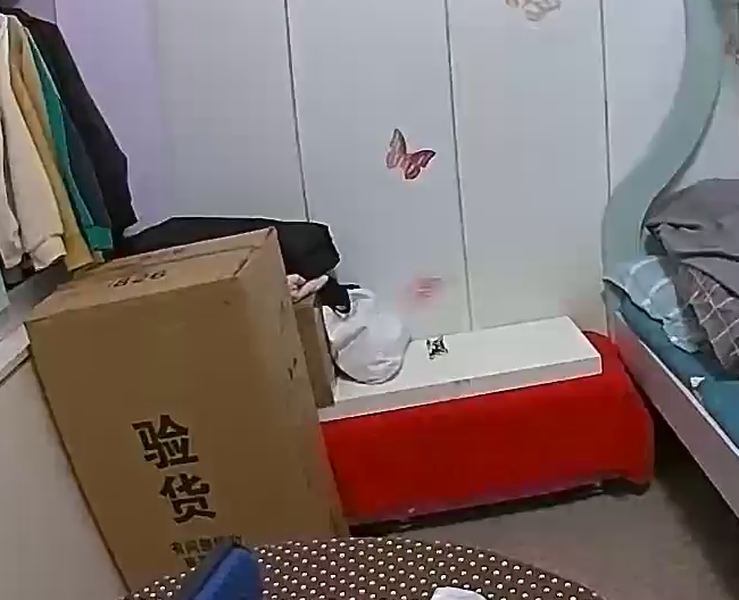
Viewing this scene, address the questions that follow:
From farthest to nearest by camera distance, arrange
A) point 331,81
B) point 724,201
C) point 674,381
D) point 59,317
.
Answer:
point 331,81, point 724,201, point 674,381, point 59,317

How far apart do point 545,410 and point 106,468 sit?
0.984 meters

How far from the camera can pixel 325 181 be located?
5.952 feet

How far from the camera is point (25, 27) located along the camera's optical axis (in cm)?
132.5

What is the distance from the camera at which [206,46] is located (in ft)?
5.625

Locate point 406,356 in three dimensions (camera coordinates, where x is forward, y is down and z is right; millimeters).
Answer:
(1826, 146, 96)

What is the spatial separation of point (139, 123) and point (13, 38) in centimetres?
45.9

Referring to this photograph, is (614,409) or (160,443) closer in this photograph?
(160,443)

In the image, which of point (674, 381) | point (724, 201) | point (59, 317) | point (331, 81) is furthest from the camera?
point (331, 81)

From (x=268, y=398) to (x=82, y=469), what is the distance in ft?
1.383

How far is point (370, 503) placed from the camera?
5.461ft

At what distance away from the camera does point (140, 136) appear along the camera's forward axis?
67.16 inches

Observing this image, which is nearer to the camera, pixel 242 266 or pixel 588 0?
pixel 242 266

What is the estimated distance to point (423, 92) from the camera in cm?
173.9

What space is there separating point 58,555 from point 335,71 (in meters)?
1.279

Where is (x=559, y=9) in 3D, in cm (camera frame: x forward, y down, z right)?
(165.2, -75.8, 45.5)

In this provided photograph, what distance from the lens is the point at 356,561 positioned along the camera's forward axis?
580 mm

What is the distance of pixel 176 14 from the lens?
66.42 inches

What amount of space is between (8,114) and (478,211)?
46.80 inches

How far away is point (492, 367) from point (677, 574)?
656mm

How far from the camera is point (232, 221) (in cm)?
177.6

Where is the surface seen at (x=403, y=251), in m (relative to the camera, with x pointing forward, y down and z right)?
(1.864, -0.128, 0.088)
